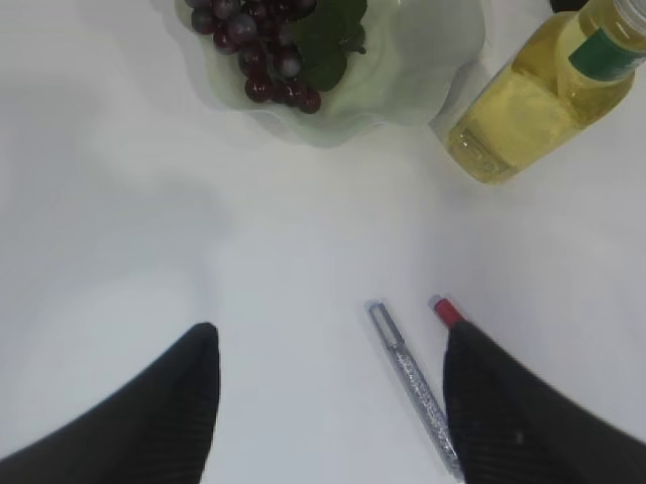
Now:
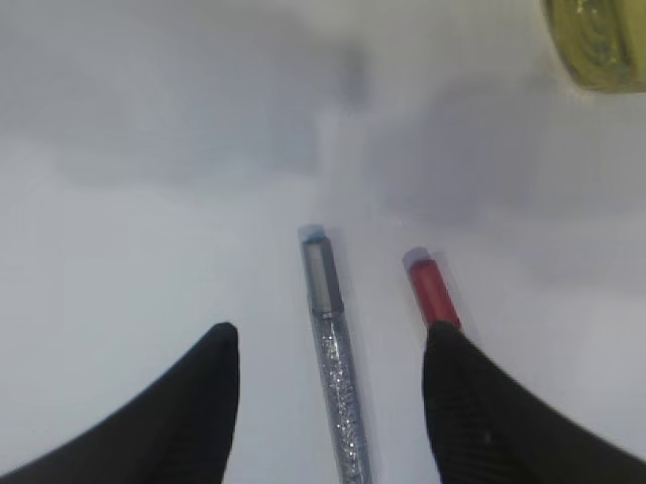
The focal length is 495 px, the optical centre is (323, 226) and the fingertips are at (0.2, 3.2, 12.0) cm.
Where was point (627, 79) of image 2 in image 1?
[510, 173]
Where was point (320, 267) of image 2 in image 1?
[382, 319]
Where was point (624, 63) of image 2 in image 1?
[503, 168]
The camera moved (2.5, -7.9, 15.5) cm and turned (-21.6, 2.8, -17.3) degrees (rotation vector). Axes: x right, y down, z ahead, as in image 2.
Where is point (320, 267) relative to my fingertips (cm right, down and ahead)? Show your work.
Same point in image 1: (382, 319)
Lens distortion: small
With the camera's turn undone = (382, 319) rotated by (21.6, -2.8, 17.3) degrees = (356, 143)
Disparity in y = 143 - 267 = -124 px
Pixels from centre = 143 - 226 = -83 px
Depth = (focal length · move down - pixels from centre · move ahead) / disparity = (495 · (-7.9) - (-83) · 15.5) / (-124) = (-3910.5 - (-1286.5)) / (-124) = -2624 / (-124) = 21.2 cm
Right of the camera = (x - centre x) · depth / focal length = (320 - 323) · 21.2 / 495 = -0.1 cm
Down from the camera = (y - centre y) · depth / focal length = (267 - 226) · 21.2 / 495 = 1.8 cm
From the fingertips = (right, down, depth) - fingertips = (-0.1, 1.8, 21.2) - (0.2, 3.2, 12.0) = (-0.3, -1.4, 9.2) cm
Would the fingertips close on that exact spot? no
